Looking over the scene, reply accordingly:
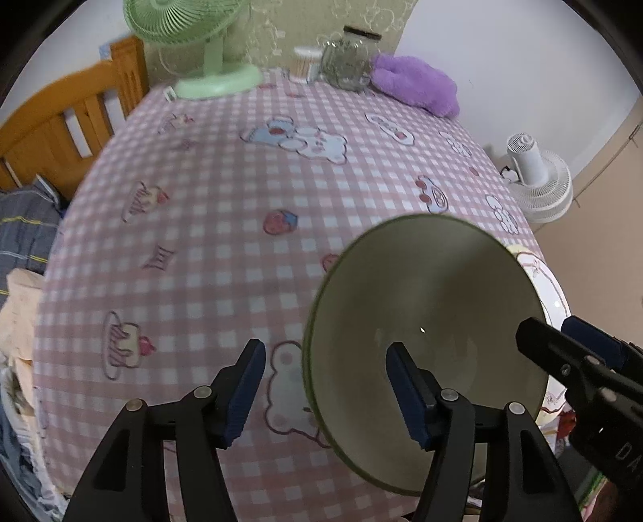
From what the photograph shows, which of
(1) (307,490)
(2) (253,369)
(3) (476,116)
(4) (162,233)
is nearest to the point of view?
(2) (253,369)

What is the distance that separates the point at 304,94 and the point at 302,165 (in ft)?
0.697

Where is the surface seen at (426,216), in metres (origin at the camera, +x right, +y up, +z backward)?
(0.049, 0.031, -0.108)

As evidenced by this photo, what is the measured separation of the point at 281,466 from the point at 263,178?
0.838 ft

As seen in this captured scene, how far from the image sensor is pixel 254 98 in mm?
304

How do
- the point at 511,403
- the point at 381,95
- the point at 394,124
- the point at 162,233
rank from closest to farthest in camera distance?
the point at 511,403 → the point at 162,233 → the point at 394,124 → the point at 381,95

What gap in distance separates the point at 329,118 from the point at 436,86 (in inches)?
11.69

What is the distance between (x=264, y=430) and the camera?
0.143 meters

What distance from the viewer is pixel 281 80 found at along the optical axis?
35.2 centimetres

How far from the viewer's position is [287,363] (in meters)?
0.167

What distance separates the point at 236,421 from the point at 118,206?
249mm

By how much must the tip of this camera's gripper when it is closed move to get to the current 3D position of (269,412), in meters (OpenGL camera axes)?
(-0.037, -0.056, -0.019)

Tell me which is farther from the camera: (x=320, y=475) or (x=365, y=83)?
(x=365, y=83)

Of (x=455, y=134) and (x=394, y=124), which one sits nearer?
(x=394, y=124)

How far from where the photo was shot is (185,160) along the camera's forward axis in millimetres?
223

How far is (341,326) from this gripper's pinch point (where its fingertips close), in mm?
33

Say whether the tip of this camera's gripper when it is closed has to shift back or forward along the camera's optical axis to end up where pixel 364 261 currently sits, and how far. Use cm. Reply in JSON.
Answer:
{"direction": "back", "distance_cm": 2.6}

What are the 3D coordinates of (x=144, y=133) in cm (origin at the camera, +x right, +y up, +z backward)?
(-25.2, 20.8, -23.1)

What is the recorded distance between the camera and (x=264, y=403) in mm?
152

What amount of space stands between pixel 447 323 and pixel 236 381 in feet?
0.392

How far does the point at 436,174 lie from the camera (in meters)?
0.306

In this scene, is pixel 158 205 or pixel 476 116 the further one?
pixel 476 116

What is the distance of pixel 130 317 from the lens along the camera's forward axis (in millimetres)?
149

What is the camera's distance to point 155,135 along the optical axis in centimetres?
23.3

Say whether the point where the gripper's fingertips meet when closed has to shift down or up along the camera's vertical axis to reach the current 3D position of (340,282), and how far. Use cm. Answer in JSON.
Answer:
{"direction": "up", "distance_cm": 3.4}

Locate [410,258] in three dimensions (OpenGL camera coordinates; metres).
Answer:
(0.043, 0.011, -0.118)

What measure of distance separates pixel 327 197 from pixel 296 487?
254 mm
